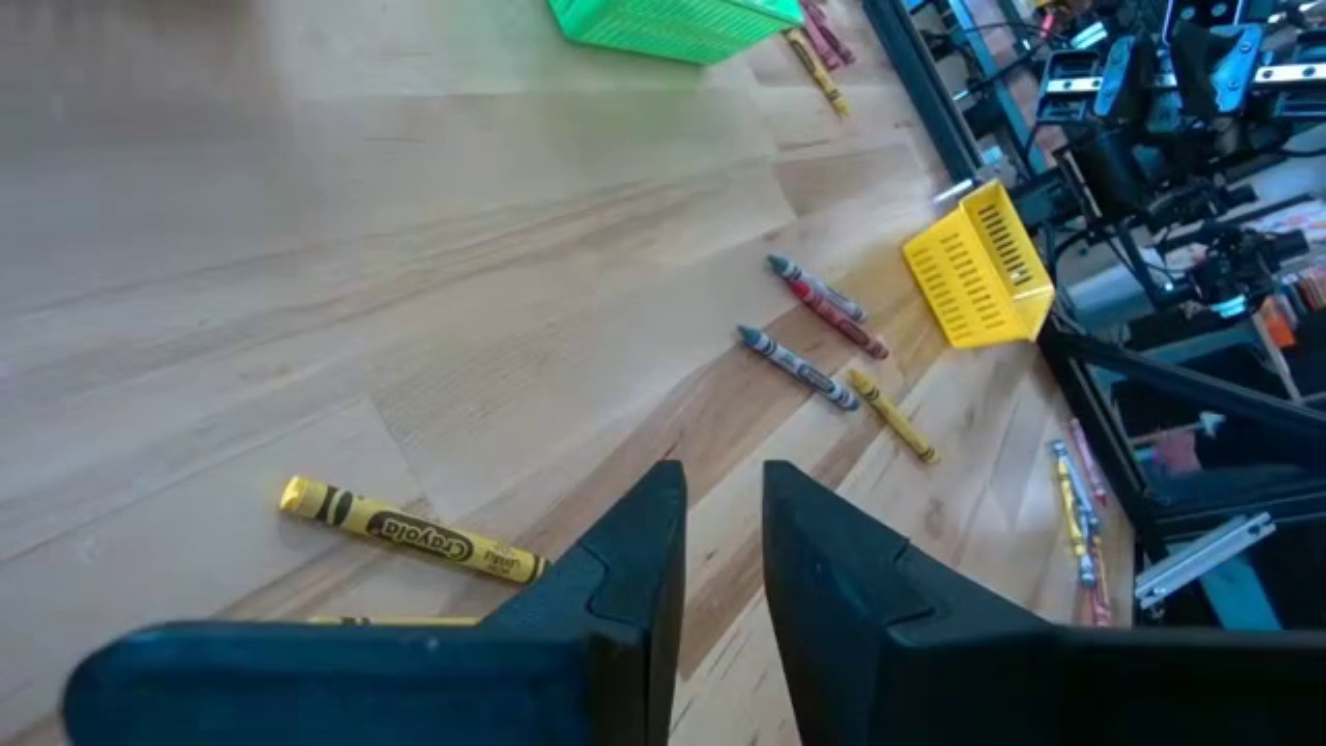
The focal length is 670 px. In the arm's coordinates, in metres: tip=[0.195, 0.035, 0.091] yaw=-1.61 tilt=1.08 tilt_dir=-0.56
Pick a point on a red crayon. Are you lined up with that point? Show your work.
Red crayon: at (802, 289)
Going straight down, the gripper lands at: (426, 600)
Offset right in the image ≈ 0.179 m
Offset up in the image ≈ 0.192 m
Image right, in the arm's axes = (cos(yaw), sin(yaw)) = (cos(-1.61), sin(-1.61)) = (-0.039, -0.999)
Image up, in the arm's axes = (-sin(yaw), cos(yaw)) = (0.999, -0.039)
Move = offset right × image right + offset up × image up = 0.179 × (-0.039, -0.999) + 0.192 × (0.999, -0.039) = (0.185, -0.186) m
Goal = tip + move = (0.195, 0.035) + (0.185, -0.186) = (0.380, -0.151) m
Distance to move = √(0.185² + (-0.186)²) = 0.262 m
Lined up (within 0.02 m)? 0.262 ≥ 0.02, so no
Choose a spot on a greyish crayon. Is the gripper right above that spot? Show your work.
Greyish crayon: at (757, 340)
Going straight down, the gripper lands at: (426, 600)
Offset right in the image ≈ 0.138 m
Offset up in the image ≈ 0.141 m
Image right, in the arm's axes = (cos(yaw), sin(yaw)) = (cos(-1.61), sin(-1.61)) = (-0.039, -0.999)
Image up, in the arm's axes = (-sin(yaw), cos(yaw)) = (0.999, -0.039)
Move = offset right × image right + offset up × image up = 0.138 × (-0.039, -0.999) + 0.141 × (0.999, -0.039) = (0.135, -0.143) m
Goal = tip + move = (0.195, 0.035) + (0.135, -0.143) = (0.330, -0.108) m
Distance to move = √(0.135² + (-0.143)²) = 0.197 m
Lined up (within 0.02 m)? 0.197 ≥ 0.02, so no
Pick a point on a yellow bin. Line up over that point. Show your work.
Yellow bin: at (974, 260)
Going straight down, the gripper lands at: (426, 600)
Offset right in the image ≈ 0.332 m
Offset up in the image ≈ 0.273 m
Image right, in the arm's axes = (cos(yaw), sin(yaw)) = (cos(-1.61), sin(-1.61)) = (-0.039, -0.999)
Image up, in the arm's axes = (-sin(yaw), cos(yaw)) = (0.999, -0.039)
Move = offset right × image right + offset up × image up = 0.332 × (-0.039, -0.999) + 0.273 × (0.999, -0.039) = (0.260, -0.342) m
Goal = tip + move = (0.195, 0.035) + (0.260, -0.342) = (0.455, -0.307) m
Distance to move = √(0.260² + (-0.342)²) = 0.430 m
Lined up to begin with (within 0.02 m)? 0.430 ≥ 0.02, so no
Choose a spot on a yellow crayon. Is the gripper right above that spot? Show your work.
Yellow crayon: at (315, 500)
Going straight down, the gripper lands at: (426, 600)
Offset right in the image ≈ -0.035 m
Offset up in the image ≈ 0.019 m
Image right, in the arm's axes = (cos(yaw), sin(yaw)) = (cos(-1.61), sin(-1.61)) = (-0.039, -0.999)
Image up, in the arm's axes = (-sin(yaw), cos(yaw)) = (0.999, -0.039)
Move = offset right × image right + offset up × image up = -0.035 × (-0.039, -0.999) + 0.019 × (0.999, -0.039) = (0.020, 0.034) m
Goal = tip + move = (0.195, 0.035) + (0.020, 0.034) = (0.215, 0.069) m
Distance to move = √(0.020² + 0.034²) = 0.039 m
Lined up (within 0.02 m)? 0.039 ≥ 0.02, so no
